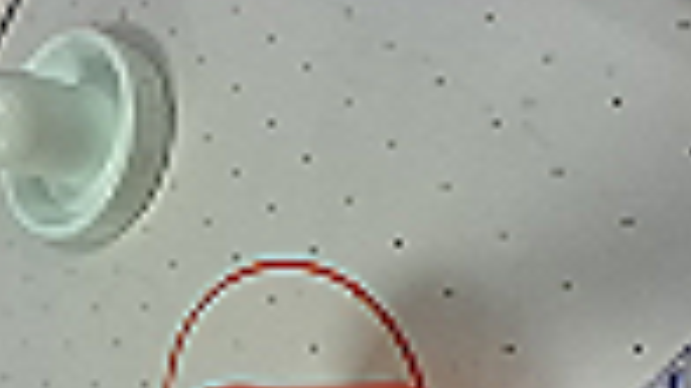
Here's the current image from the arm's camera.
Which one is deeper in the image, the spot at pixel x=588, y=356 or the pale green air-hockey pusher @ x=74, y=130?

The pale green air-hockey pusher @ x=74, y=130

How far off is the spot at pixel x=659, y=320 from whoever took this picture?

7.0in

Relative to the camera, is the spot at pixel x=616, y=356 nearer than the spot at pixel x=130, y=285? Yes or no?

Yes

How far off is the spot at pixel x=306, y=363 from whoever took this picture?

9.4in

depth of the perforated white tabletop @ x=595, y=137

7.6in

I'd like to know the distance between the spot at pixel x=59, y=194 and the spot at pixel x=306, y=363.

6.5in

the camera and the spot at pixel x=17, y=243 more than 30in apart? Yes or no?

No

